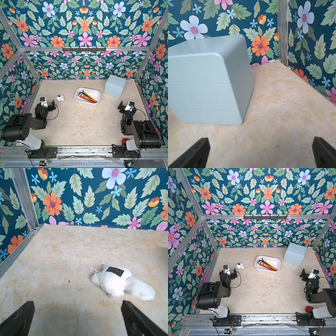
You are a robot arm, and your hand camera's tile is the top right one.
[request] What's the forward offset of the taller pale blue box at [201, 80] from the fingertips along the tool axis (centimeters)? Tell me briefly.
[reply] Close to 11.7cm.
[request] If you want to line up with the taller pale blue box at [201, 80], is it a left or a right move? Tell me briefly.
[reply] Left.
